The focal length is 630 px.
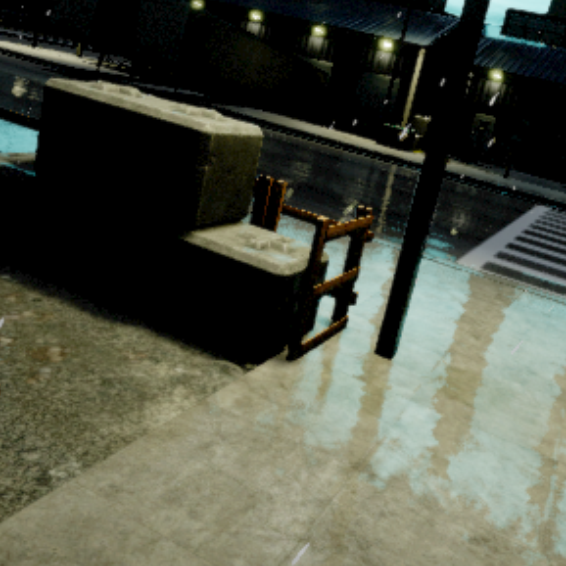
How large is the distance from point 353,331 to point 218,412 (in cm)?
228

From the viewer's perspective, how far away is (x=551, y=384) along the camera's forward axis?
245 inches

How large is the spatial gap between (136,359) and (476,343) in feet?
12.1

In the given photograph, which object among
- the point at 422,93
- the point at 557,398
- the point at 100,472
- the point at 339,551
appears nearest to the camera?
the point at 339,551

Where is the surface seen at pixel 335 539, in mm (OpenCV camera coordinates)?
(323, 1425, 3640)

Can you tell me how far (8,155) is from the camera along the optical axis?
7289 mm

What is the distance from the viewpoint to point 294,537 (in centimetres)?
361

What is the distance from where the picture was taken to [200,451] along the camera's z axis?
4.21 metres

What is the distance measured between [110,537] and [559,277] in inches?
429

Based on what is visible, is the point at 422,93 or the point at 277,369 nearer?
the point at 277,369

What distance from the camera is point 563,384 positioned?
6276 millimetres

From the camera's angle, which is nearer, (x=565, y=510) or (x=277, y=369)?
(x=565, y=510)

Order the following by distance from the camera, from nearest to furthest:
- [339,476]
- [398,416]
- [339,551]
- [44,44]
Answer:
1. [339,551]
2. [339,476]
3. [398,416]
4. [44,44]

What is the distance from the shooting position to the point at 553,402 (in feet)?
19.1

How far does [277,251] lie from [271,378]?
1.19 meters

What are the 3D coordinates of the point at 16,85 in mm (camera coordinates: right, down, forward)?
(-9247, -7100, 23194)

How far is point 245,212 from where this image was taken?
21.3 ft

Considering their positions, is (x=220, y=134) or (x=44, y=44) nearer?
(x=220, y=134)

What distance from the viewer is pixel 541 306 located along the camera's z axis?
29.1ft

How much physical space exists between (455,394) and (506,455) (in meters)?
0.91

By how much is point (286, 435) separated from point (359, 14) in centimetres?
3632

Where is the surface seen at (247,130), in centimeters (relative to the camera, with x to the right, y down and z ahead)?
(-31, -149, 607)

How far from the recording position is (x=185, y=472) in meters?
3.99
